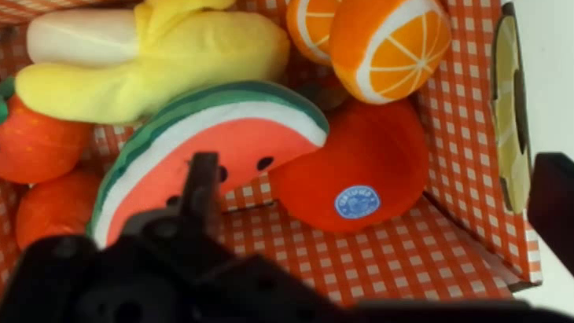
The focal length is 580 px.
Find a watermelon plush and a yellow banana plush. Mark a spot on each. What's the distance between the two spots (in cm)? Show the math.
Watermelon plush: at (249, 121), depth ≈ 23.7 cm
Yellow banana plush: at (207, 46), depth ≈ 27.1 cm
Gap across the image ≈ 3.9 cm
Depth gap = 27.1 − 23.7 = 3.4 cm
Straight-line distance = √(gap across the image² + depth gap²) = √(3.9² + 3.4²) = 5.2 cm
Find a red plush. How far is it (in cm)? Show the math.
Location: (347, 185)
Opposite edges: (274, 196), (424, 139)
Size in the image = √((424 − 274)² + (196 − 139)²) = 160 px
Actual size ≈ 7.8 cm
Depth = focal length × actual size ÷ size in the image = 580 × 7.8 ÷ 160 = 28.3 cm
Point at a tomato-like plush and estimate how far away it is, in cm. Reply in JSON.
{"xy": [29, 144], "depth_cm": 26.6}
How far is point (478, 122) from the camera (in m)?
0.263
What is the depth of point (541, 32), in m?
0.338
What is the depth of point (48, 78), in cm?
25.7
